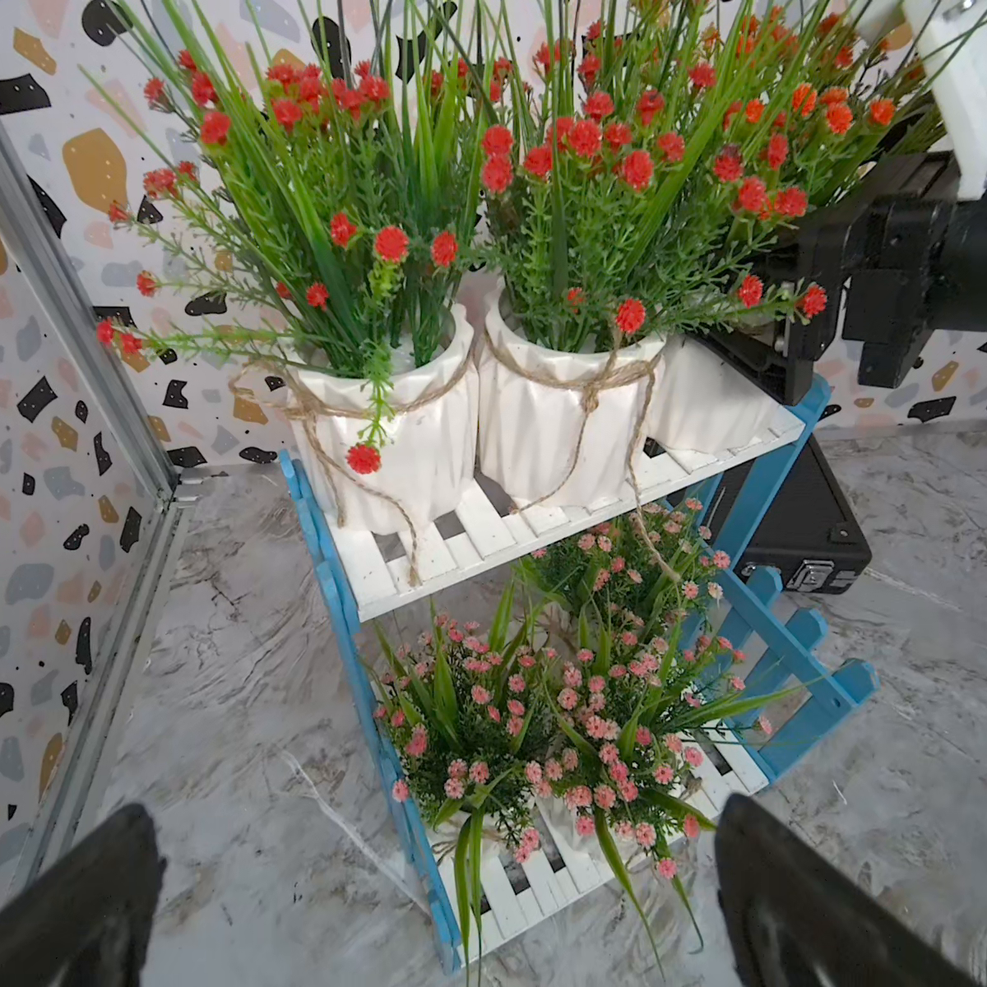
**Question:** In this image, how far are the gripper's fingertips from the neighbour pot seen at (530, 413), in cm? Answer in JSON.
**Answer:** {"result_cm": 18.6}

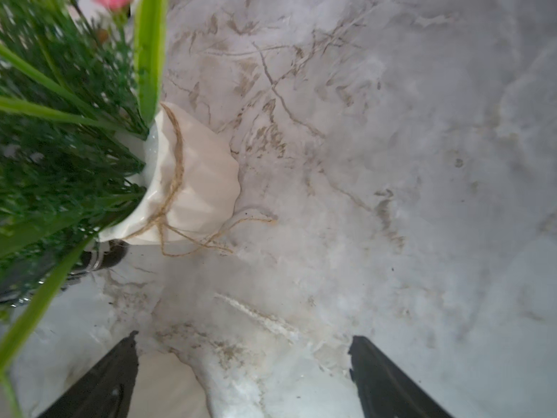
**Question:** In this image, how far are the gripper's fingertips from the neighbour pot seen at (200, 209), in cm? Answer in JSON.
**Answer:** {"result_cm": 8.2}

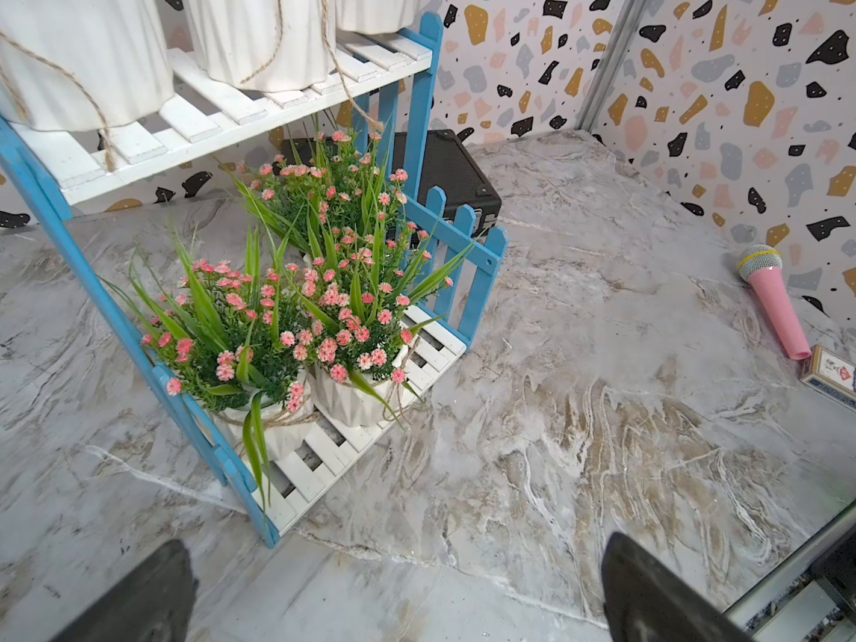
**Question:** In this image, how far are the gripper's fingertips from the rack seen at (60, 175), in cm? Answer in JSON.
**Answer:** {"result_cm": 21.2}

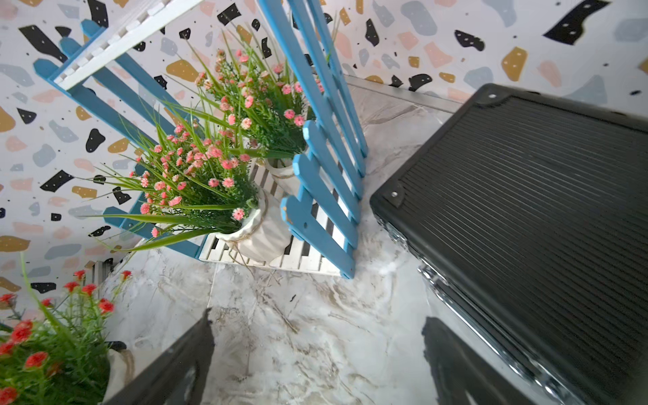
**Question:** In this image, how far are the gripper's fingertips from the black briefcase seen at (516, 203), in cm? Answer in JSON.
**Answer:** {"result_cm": 21.0}

